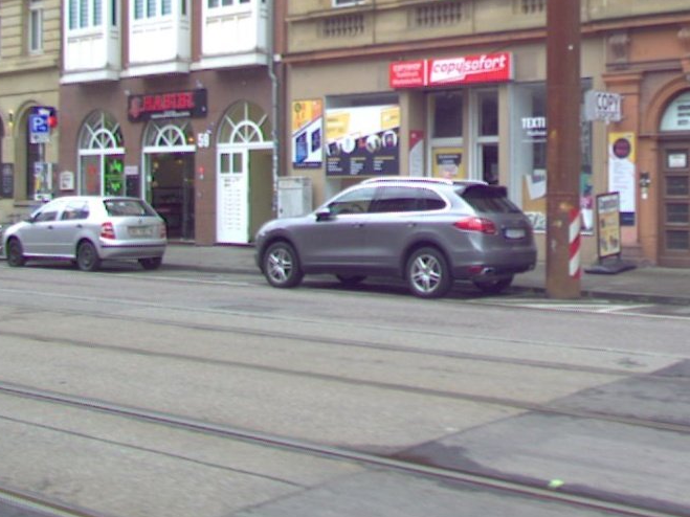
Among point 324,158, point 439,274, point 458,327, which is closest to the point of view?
point 458,327

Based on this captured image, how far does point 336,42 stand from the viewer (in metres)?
22.5

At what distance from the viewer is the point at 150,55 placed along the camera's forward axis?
85.9ft

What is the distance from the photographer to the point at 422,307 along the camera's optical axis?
14.3 m

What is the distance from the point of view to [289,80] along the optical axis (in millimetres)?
23796

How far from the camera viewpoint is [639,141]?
17.7 meters

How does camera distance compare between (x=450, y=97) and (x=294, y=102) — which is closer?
(x=450, y=97)

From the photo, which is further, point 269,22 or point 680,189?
point 269,22

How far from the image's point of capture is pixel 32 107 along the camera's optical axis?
30.6 m

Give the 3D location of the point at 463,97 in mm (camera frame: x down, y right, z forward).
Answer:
(-3232, 2451, 21315)

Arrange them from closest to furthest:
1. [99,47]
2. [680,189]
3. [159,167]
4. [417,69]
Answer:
[680,189], [417,69], [99,47], [159,167]

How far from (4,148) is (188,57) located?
844cm

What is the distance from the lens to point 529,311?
45.2 feet

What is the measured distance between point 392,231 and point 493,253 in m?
1.55

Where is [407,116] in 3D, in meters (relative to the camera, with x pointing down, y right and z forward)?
(-2.83, 1.31, 21.31)

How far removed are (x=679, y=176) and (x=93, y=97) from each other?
55.3 feet

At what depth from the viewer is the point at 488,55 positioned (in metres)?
19.9

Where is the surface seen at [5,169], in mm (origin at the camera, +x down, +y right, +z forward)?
(-2589, -9689, 31571)

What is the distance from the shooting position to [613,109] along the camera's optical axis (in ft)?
57.7

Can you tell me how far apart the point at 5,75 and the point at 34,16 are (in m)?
1.87

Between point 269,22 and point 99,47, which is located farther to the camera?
point 99,47

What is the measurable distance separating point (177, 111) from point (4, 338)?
628 inches

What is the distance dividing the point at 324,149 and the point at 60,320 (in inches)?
444
